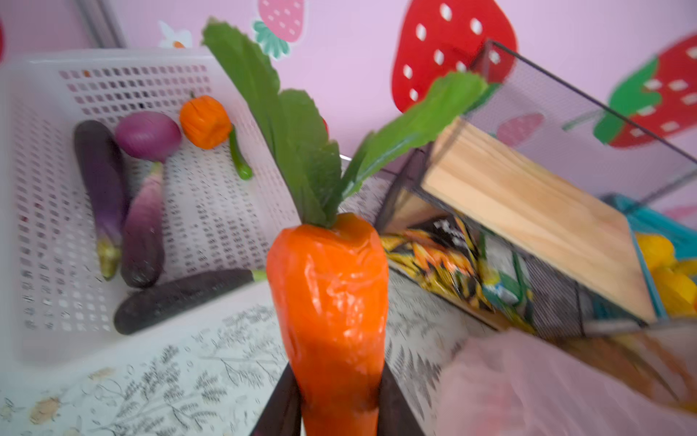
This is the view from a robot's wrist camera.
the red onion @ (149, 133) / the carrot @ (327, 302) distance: 38.0 centimetres
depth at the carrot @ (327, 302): 6.8 centimetres
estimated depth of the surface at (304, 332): 7.2 centimetres
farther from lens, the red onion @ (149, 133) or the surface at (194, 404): the red onion @ (149, 133)
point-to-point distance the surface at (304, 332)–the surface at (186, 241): 31.8 centimetres
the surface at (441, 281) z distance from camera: 34.6 centimetres
